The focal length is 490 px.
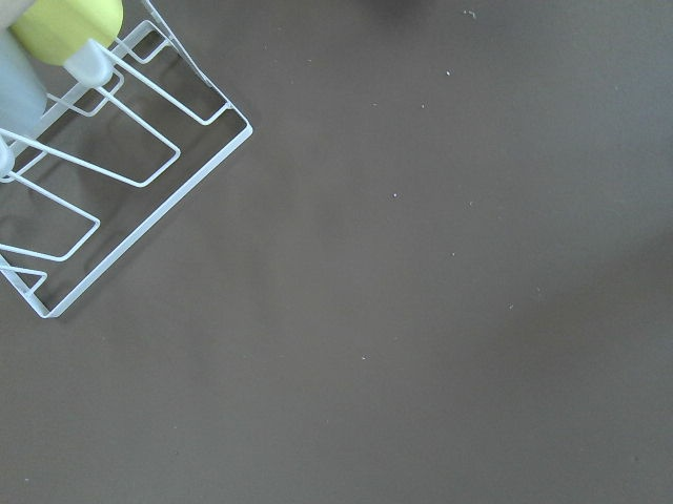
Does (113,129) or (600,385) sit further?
(113,129)

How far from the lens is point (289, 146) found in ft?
1.328

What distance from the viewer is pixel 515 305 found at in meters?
0.382

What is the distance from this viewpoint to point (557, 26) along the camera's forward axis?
40.2cm

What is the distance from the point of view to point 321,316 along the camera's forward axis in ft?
1.280

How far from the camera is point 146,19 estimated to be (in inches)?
16.50

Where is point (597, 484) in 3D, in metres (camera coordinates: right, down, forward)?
(0.196, 0.173, 0.367)

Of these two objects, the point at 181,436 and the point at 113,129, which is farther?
the point at 113,129

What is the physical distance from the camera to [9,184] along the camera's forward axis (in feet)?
1.366

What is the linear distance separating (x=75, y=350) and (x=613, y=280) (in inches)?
17.06

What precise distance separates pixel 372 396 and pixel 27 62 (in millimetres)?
341

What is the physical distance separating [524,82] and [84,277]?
39.6 centimetres

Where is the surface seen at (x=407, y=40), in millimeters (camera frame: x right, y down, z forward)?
(59, -179, 408)

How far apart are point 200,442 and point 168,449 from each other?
26 millimetres

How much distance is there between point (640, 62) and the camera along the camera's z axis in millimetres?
395

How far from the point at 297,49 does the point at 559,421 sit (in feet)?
1.198

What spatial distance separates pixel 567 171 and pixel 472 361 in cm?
16.9

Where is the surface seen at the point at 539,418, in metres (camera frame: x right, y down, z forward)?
(0.155, 0.125, 0.374)

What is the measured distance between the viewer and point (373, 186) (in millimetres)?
398

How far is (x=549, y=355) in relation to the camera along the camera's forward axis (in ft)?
1.238
